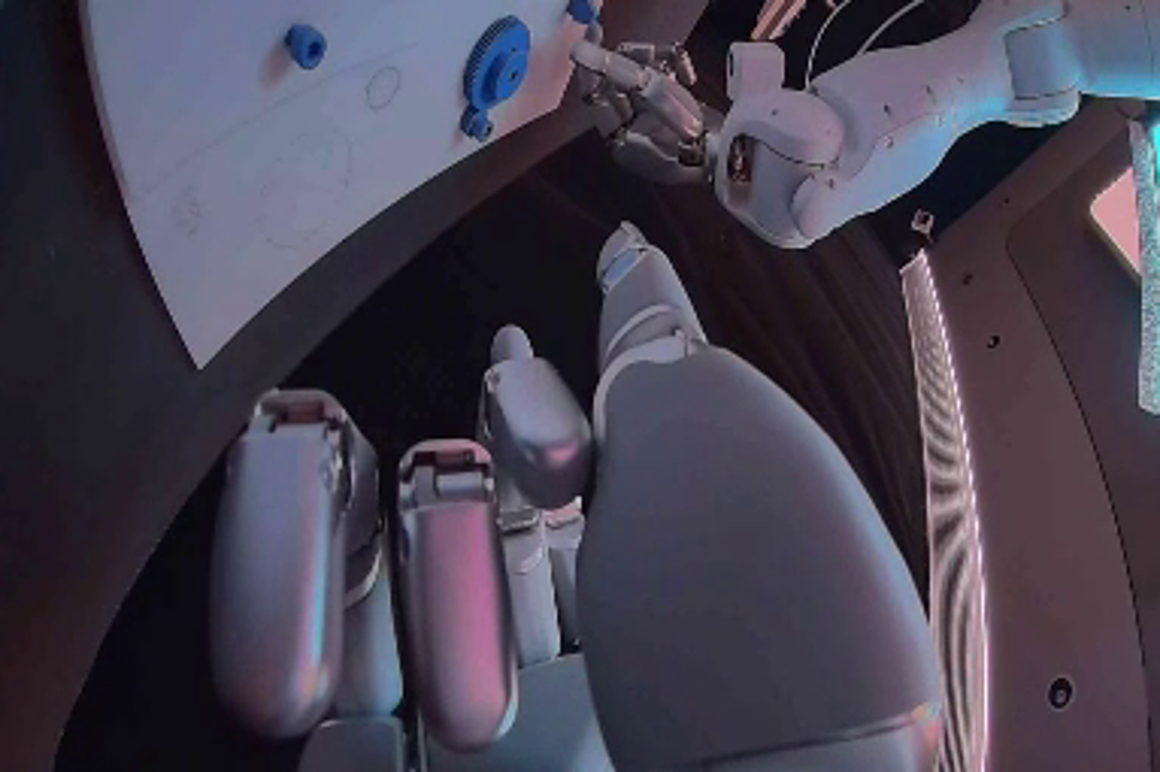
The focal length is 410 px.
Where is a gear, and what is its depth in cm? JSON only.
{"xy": [495, 65], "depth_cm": 23.7}
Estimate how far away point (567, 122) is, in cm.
49.9
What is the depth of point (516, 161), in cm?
44.3
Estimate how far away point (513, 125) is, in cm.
35.3
